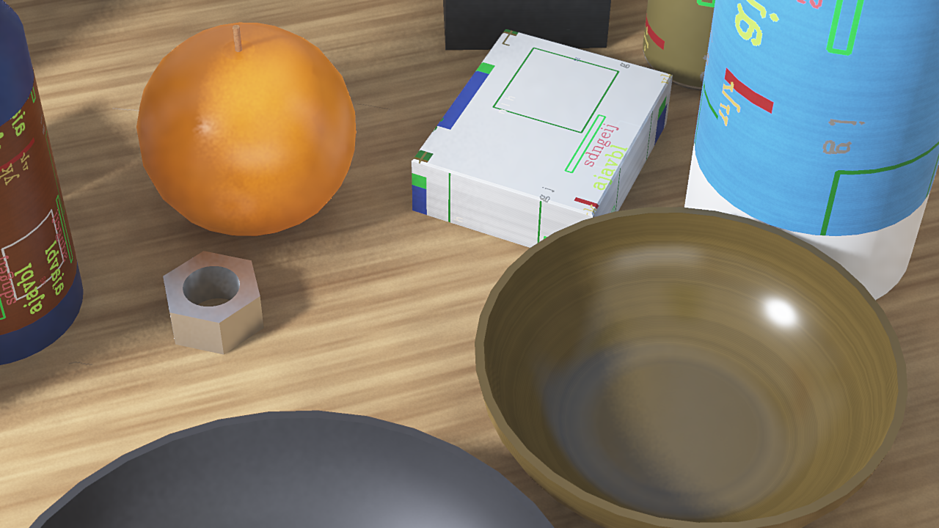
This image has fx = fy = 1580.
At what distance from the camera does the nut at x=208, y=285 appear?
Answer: about 57.7 cm
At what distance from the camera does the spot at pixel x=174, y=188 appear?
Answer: about 56.9 cm
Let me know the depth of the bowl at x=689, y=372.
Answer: about 55.5 cm
